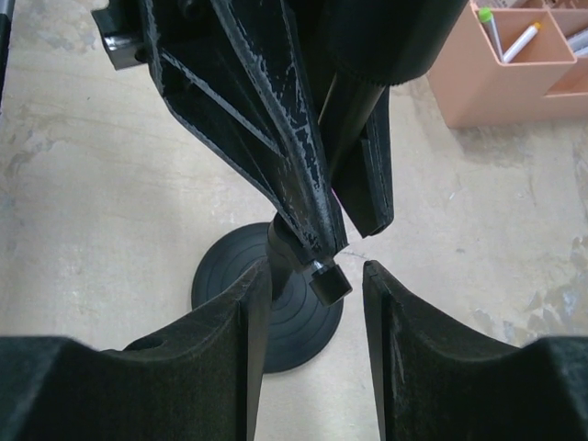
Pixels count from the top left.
Seen from the wrist camera, the organizer at pixel (539, 87) is offset from the fingertips by 0.203 metres to the right.
The remaining forward travel before the fingers are even with the organizer at pixel (539, 87) is 0.247 metres.
